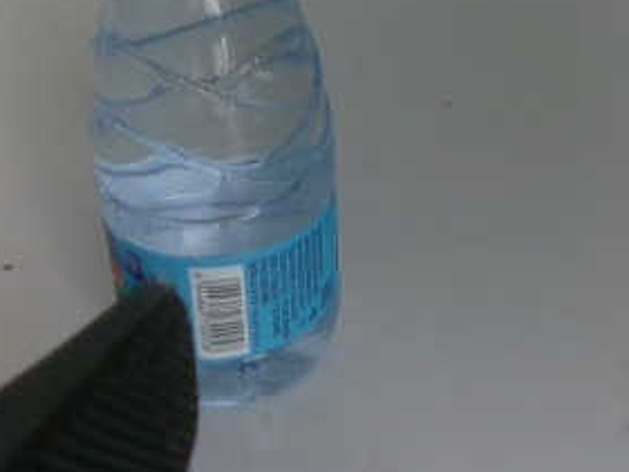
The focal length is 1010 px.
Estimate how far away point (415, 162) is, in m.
0.417
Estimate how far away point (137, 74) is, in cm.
24.2
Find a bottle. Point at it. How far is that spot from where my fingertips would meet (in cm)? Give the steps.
Where the fingertips would meet: pixel (499, 360), depth ≈ 11.9 cm
Bottle: pixel (211, 115), depth ≈ 24.5 cm
Forward = object depth − fingertip depth = 24.5 − 11.9 = 12.6 cm
Right of the fingertips ≈ -6.2 cm
Down from the fingertips ≈ -2.5 cm
Total distance = √(forward² + right² + down²) = √(12.6² + (-6.2)² + (-2.5)²) = 14.3 cm
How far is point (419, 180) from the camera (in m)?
0.406
